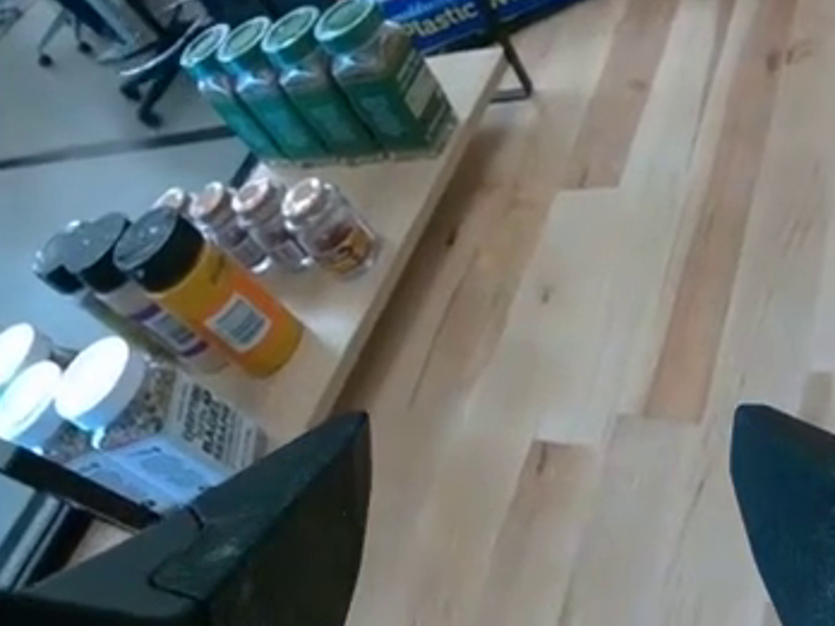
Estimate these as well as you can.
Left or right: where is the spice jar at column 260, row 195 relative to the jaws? Left.
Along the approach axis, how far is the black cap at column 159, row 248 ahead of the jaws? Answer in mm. 298mm.
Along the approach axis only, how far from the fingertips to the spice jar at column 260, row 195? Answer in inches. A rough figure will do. 15in.
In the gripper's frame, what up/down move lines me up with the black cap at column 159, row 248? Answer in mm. Down by 52mm.
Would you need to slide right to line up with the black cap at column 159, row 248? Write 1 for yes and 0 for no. 0
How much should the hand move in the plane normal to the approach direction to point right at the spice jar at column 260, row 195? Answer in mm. Left by 145mm / down by 43mm.
